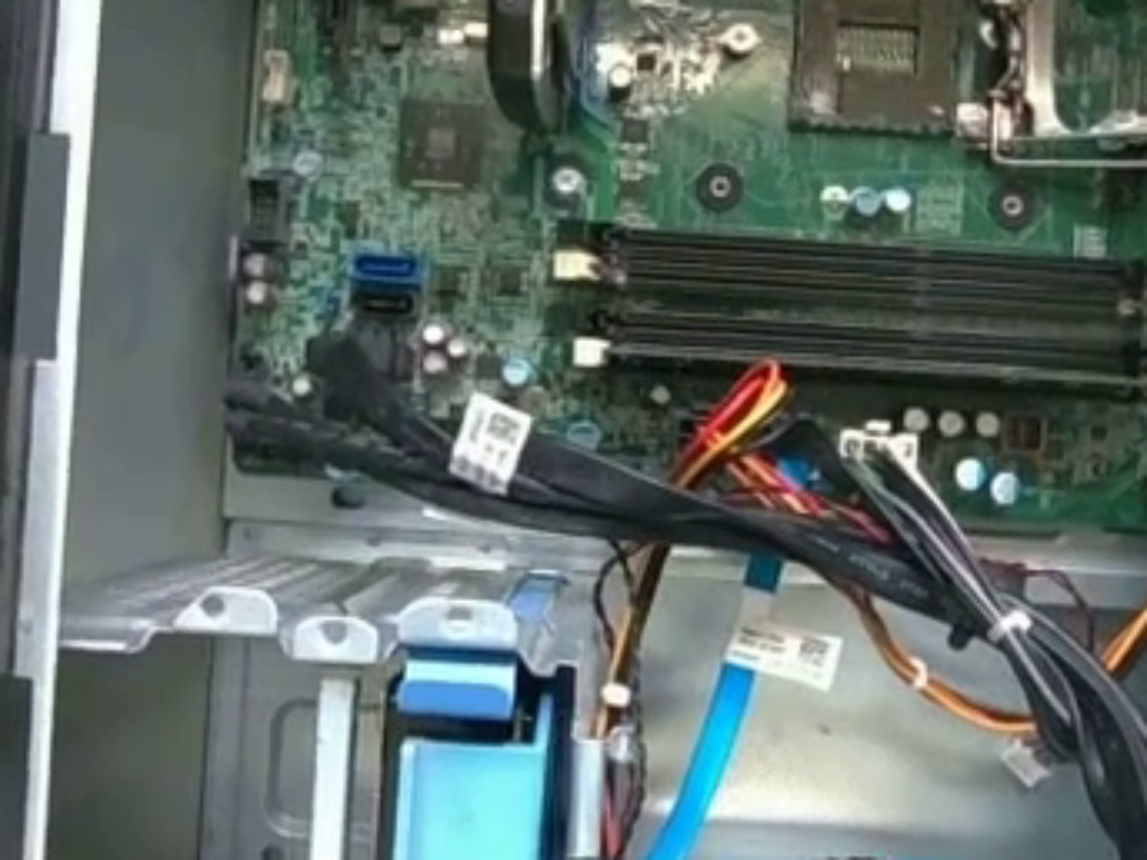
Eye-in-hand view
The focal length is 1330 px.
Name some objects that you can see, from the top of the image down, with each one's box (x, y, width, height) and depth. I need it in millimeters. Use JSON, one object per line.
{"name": "yellow cable", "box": [594, 367, 196, 370], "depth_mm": 285}
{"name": "blue plastic latch", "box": [397, 650, 120, 73], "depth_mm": 189}

